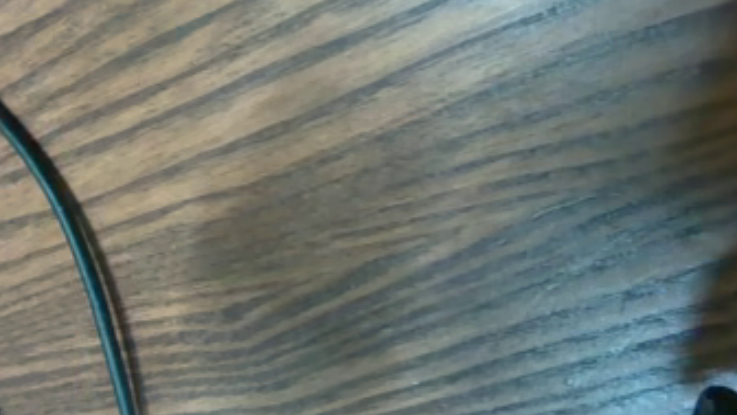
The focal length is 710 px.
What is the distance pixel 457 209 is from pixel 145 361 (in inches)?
3.28

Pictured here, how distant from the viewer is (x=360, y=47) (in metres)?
0.110

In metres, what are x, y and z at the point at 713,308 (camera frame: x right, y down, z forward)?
(0.050, 0.014, 0.105)

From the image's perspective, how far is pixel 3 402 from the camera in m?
0.186

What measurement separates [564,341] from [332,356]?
43 mm

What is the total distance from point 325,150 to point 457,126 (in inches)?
0.92

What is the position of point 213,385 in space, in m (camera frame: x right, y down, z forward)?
(-0.033, 0.037, 0.151)

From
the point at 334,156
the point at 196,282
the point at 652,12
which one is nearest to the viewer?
the point at 652,12

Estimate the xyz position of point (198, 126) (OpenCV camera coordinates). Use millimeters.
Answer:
(-31, -15, 127)

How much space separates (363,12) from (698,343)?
7.0 cm

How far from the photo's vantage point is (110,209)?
0.470 ft

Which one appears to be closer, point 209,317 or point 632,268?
point 632,268

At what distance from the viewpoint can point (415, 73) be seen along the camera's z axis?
0.108 m

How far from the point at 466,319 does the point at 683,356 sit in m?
0.033

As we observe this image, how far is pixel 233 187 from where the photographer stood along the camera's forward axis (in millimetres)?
130

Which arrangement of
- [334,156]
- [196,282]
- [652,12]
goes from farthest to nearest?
1. [196,282]
2. [334,156]
3. [652,12]

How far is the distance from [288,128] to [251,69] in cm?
1.2

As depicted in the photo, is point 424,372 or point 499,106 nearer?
point 499,106

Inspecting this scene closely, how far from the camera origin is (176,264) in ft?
0.468

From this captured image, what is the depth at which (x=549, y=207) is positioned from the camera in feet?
0.355

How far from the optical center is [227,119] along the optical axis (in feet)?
0.408

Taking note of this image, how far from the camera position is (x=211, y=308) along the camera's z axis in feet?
0.470
